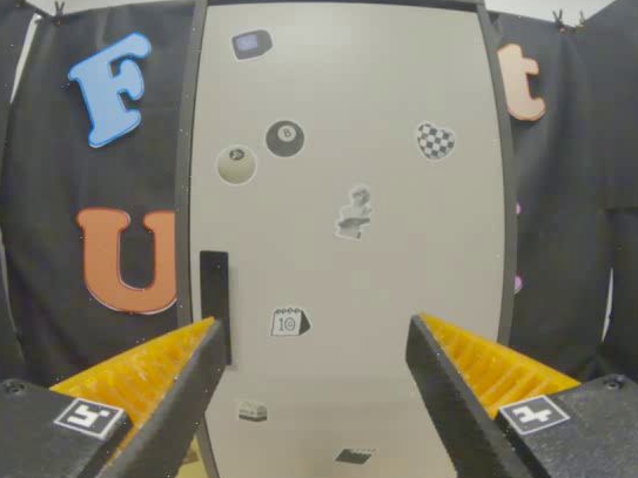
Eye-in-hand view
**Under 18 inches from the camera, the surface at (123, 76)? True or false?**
False.

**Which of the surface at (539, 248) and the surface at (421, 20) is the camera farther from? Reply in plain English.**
The surface at (539, 248) is more distant.

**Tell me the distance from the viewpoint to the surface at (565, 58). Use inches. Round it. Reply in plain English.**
Roughly 39 inches.

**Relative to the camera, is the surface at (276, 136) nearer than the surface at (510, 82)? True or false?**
True.

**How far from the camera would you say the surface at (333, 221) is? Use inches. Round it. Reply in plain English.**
Close to 16 inches.

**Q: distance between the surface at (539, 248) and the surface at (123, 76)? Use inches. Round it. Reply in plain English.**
roughly 58 inches

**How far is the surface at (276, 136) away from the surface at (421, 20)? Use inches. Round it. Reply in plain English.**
I get 10 inches.

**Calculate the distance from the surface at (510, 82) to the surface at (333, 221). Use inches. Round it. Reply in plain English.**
Looks like 42 inches.

